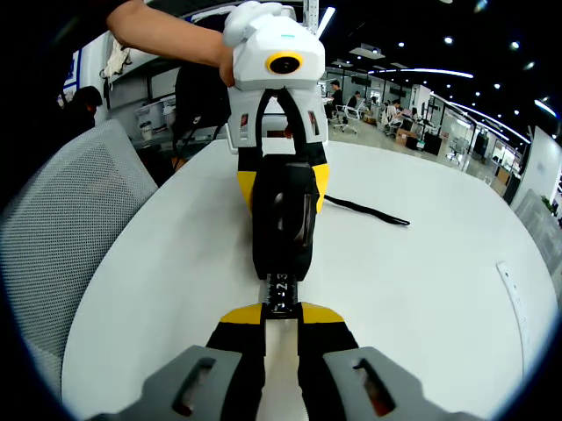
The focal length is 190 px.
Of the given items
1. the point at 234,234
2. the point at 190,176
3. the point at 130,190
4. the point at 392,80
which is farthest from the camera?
the point at 392,80

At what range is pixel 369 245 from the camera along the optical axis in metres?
0.187

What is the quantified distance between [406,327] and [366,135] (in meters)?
4.596

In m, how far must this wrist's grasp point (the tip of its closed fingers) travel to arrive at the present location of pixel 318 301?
0.028

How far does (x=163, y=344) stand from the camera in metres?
0.096

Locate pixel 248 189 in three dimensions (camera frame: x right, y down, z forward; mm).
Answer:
(-32, -24, 162)

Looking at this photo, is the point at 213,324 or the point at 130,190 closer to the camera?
the point at 213,324

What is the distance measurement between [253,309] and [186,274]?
0.299 ft

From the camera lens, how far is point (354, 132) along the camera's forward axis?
3848 mm

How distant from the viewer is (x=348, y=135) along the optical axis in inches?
140.87

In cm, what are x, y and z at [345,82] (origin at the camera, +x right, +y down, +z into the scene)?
(187.7, -410.8, 440.2)

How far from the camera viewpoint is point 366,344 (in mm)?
106

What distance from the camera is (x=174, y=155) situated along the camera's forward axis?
1.032 meters

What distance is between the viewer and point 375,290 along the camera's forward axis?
14.4cm

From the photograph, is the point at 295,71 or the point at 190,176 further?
the point at 190,176

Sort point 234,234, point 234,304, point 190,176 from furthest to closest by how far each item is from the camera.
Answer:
1. point 190,176
2. point 234,234
3. point 234,304

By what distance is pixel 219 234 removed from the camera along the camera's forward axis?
7.61 inches

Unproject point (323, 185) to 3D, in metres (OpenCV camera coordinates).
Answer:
(0.037, -0.030, 0.173)

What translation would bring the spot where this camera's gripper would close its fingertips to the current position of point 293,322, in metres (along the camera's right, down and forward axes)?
(0.003, 0.018, -0.002)

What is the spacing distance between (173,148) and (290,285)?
3.941 feet

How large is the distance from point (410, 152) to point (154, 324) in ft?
14.808

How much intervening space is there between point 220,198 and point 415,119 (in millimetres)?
5573

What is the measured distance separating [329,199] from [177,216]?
202mm

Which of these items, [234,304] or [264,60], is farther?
[234,304]

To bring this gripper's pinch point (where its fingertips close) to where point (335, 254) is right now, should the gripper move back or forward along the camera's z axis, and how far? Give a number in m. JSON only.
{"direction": "forward", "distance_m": 0.052}

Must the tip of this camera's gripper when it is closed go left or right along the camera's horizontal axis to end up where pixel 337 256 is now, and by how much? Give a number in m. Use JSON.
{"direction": "right", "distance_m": 0.048}

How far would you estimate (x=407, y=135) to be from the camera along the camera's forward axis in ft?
11.355
